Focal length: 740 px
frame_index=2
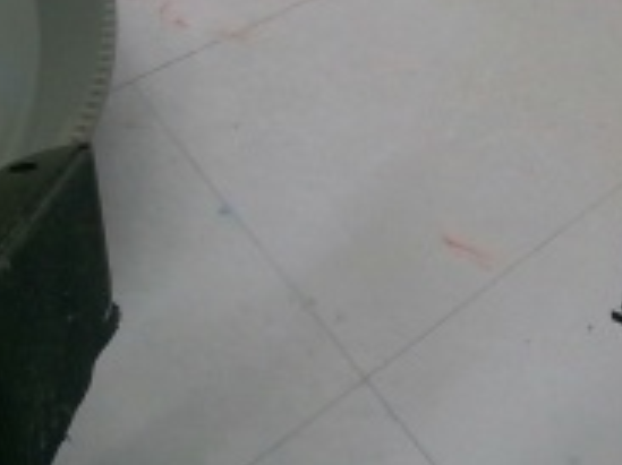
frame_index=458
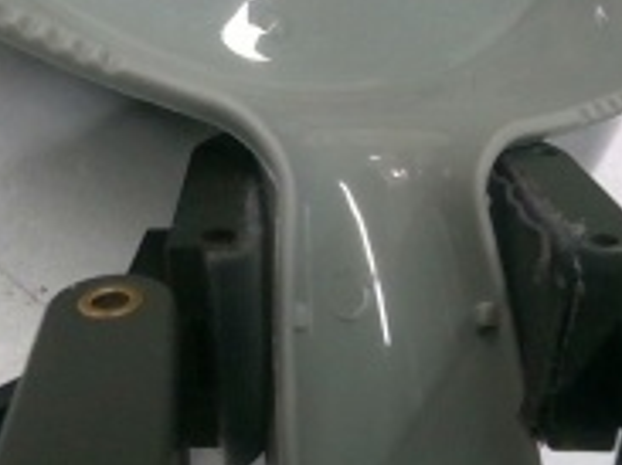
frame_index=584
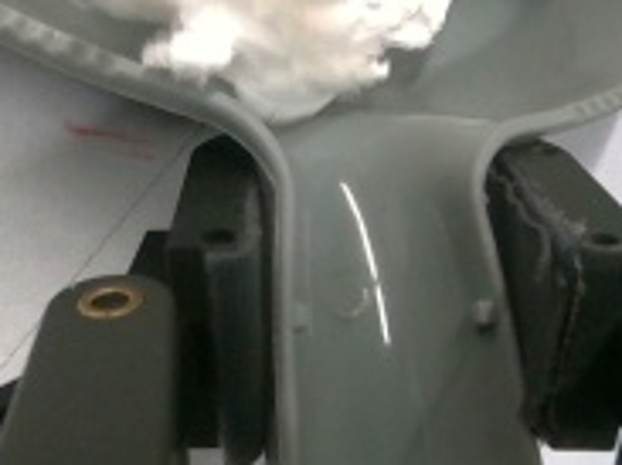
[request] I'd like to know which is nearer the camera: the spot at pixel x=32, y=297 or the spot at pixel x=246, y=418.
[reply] spot at pixel x=246, y=418
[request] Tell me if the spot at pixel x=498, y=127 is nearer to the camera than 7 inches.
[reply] yes
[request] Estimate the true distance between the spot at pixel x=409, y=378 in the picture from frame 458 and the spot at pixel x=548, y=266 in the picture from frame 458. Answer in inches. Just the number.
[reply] 0.8
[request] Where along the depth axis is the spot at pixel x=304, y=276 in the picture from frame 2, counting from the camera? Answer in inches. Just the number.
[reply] 6.5
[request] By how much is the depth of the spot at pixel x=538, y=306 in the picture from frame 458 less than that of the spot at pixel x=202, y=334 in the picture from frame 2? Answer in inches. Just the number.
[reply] 2.8
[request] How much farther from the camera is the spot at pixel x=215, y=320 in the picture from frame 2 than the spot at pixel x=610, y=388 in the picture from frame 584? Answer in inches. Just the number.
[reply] 3.2
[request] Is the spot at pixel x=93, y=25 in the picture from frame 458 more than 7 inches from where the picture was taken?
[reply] no
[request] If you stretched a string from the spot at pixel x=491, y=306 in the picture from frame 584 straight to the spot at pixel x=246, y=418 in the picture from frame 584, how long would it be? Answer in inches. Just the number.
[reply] 1.2
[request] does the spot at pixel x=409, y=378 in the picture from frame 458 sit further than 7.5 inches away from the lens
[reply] no
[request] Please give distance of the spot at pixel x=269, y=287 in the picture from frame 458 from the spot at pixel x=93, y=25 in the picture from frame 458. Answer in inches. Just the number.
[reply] 2.0
